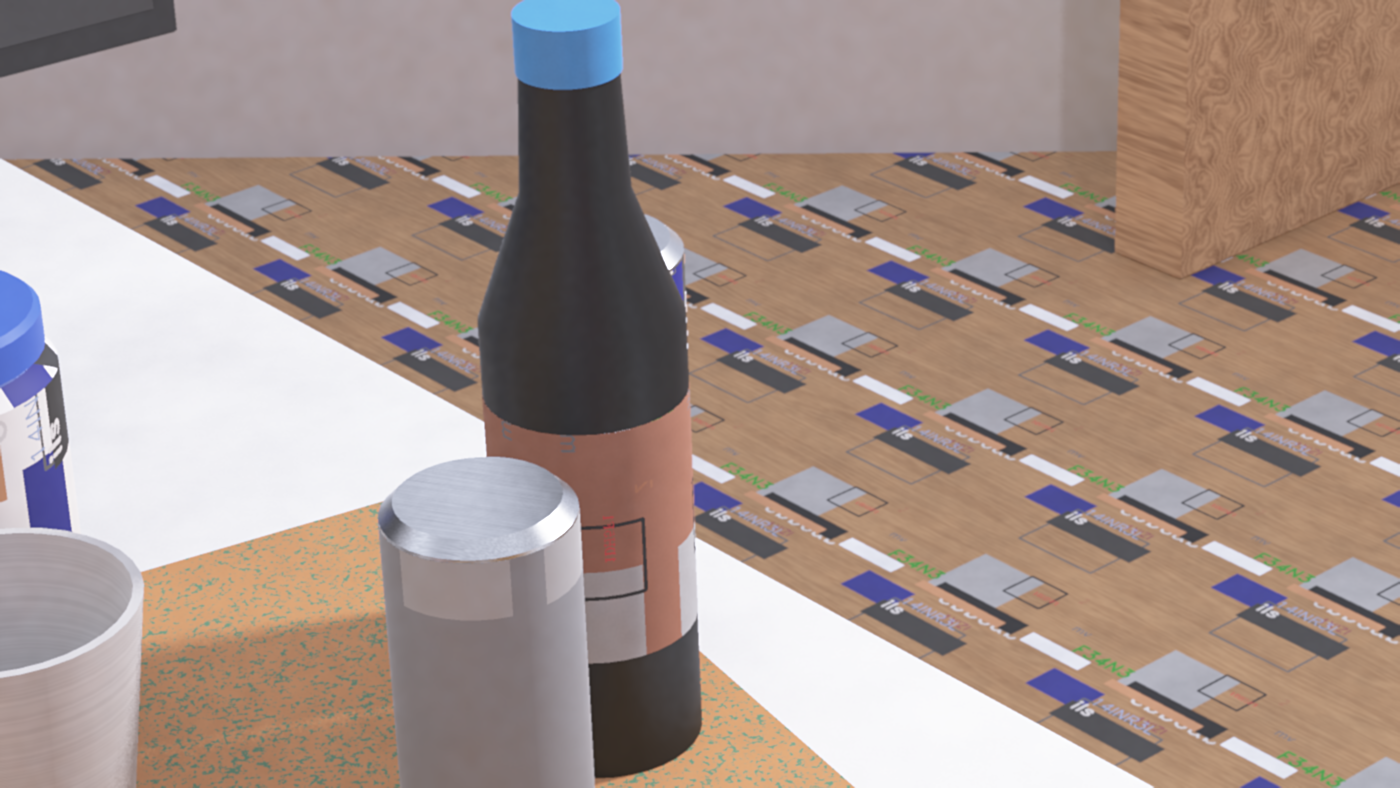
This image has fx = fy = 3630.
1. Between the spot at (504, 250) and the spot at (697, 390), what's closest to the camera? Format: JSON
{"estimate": "spot at (504, 250)"}
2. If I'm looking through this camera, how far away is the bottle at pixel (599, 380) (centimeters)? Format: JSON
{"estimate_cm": 101.5}
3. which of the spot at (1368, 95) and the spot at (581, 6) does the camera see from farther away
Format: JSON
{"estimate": "spot at (1368, 95)"}
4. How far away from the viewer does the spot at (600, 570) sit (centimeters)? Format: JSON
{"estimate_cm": 104.3}
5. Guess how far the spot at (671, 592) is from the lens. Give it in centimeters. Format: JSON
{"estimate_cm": 105.8}
